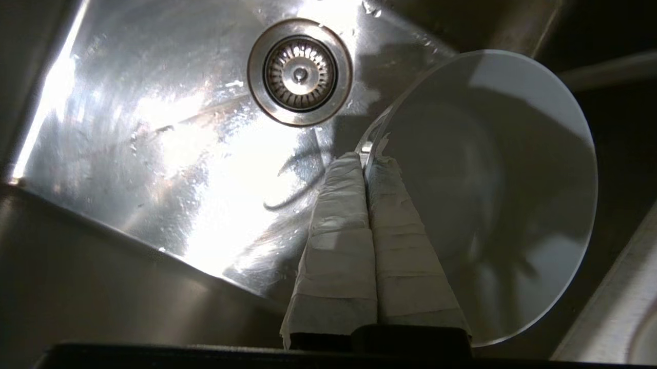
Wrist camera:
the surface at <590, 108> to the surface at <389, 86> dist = 19.2 centimetres
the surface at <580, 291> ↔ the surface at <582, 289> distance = 0.2 centimetres
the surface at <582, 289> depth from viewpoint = 23.2 centimetres
